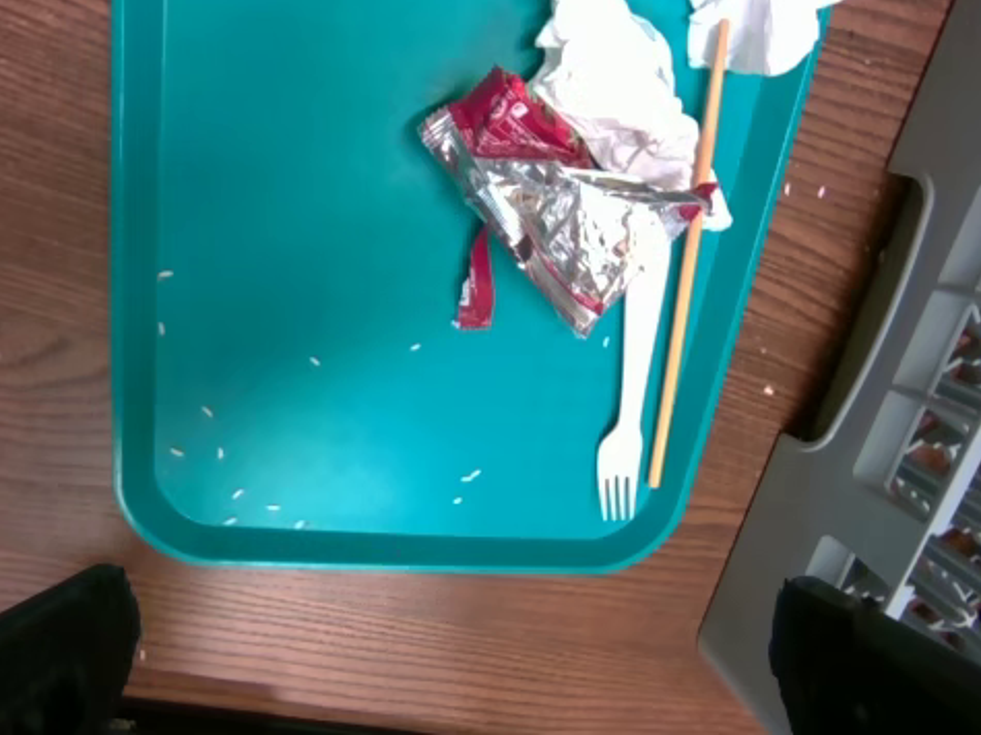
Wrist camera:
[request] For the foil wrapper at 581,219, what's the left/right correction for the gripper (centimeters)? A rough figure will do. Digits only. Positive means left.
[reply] -5
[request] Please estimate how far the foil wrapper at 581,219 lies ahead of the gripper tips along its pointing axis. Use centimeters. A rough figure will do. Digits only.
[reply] 22
